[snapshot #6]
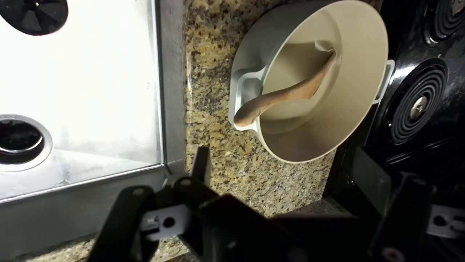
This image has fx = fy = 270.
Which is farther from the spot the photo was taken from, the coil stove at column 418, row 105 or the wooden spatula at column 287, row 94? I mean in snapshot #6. the coil stove
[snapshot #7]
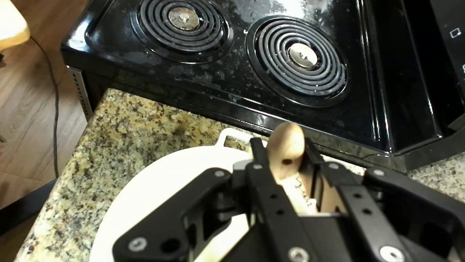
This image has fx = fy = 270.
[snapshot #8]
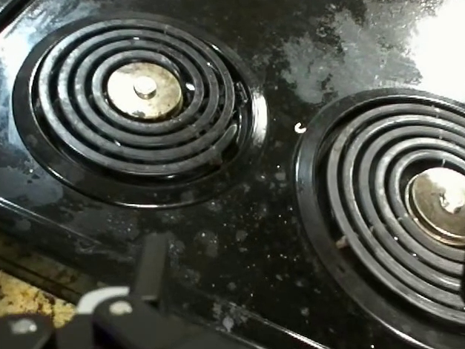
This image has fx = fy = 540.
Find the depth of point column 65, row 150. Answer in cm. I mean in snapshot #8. Point column 65, row 150 sits about 36.1 centimetres away.
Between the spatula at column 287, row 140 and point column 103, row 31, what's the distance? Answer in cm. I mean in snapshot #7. 39.2 centimetres or so.
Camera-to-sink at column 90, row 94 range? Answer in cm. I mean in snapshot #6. Somewhere near 48.0 centimetres.
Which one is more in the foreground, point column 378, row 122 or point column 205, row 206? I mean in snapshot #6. Point column 205, row 206 is nearer.
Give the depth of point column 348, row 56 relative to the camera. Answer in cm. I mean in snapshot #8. Point column 348, row 56 sits about 48.5 centimetres away.
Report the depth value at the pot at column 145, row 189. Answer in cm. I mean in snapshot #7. The depth is 29.6 centimetres.
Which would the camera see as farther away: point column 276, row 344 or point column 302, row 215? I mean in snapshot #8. Point column 302, row 215 is deeper.
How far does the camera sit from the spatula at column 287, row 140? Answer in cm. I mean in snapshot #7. Maybe 15.5 centimetres.
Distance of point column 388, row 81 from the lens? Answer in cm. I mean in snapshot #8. Point column 388, row 81 sits about 47.8 centimetres away.
